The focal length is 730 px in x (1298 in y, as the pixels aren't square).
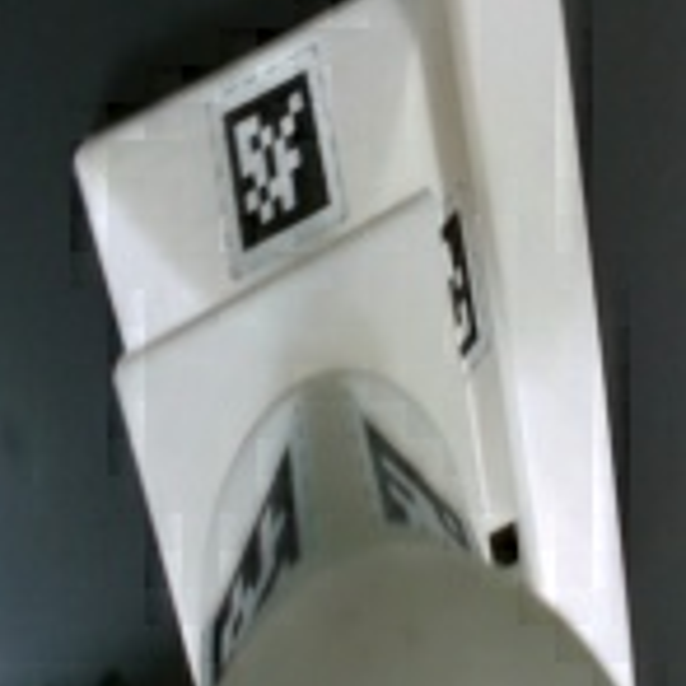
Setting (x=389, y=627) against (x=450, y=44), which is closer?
(x=389, y=627)

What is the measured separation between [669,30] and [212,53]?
0.374 feet

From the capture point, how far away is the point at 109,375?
0.623 feet

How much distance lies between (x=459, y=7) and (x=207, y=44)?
0.204 feet

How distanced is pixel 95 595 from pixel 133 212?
0.066m

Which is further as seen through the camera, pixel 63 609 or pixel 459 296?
pixel 63 609

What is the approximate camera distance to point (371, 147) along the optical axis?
0.536 feet

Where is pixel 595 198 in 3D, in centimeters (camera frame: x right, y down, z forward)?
(6.6, -2.2, 19.0)

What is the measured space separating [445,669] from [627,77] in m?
0.144

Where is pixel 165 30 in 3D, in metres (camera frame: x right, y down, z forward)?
(-0.041, -0.041, 0.176)

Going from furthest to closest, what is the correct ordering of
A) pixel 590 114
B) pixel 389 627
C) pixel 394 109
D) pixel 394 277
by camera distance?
pixel 590 114 > pixel 394 109 > pixel 394 277 > pixel 389 627

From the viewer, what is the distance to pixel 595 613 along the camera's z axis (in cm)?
17.7

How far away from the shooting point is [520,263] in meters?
0.157

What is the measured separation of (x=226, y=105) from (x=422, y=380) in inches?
2.60

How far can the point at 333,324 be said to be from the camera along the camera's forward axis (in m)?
0.124

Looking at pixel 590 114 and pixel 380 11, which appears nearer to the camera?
pixel 380 11

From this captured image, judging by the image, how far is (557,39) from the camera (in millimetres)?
148

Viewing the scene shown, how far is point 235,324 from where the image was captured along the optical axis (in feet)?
0.406

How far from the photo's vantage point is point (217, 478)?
128 millimetres

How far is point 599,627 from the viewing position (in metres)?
0.178

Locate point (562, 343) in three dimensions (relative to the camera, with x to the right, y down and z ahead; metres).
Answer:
(0.049, 0.000, 0.161)

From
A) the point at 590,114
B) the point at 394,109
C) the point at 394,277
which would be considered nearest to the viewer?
the point at 394,277
